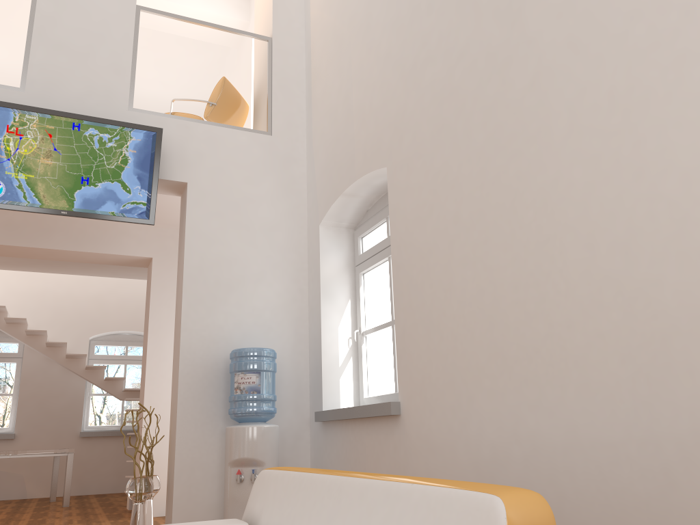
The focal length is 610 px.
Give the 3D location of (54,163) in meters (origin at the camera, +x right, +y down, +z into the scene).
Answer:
(-2.32, -0.78, 4.77)

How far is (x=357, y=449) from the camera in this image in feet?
14.2

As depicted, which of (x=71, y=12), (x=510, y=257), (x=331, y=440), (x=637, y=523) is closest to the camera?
(x=637, y=523)

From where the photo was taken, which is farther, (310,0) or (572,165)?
(310,0)

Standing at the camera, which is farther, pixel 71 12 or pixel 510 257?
pixel 71 12

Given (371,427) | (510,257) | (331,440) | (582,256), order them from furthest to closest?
1. (331,440)
2. (371,427)
3. (510,257)
4. (582,256)

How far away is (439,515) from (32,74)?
4980 millimetres

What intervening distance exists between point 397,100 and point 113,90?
2649mm

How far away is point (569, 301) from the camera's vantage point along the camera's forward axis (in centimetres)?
258

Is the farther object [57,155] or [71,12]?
[71,12]

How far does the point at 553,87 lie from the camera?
2785 mm

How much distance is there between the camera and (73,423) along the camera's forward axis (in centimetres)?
1015

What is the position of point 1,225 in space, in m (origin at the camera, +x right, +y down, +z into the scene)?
(-3.95, -0.42, 6.88)

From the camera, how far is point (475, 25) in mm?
3415

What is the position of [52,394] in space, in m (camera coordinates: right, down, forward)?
(-4.97, 2.21, 10.13)

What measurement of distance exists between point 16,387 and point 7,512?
3.02 metres

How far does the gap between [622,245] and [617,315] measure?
0.27 m

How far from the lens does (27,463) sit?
9.73 metres

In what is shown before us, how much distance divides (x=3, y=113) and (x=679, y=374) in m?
4.80

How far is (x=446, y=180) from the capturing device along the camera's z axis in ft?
11.7

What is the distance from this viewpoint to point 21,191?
184 inches

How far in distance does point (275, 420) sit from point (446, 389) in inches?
85.9

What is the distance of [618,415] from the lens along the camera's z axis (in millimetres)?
2301
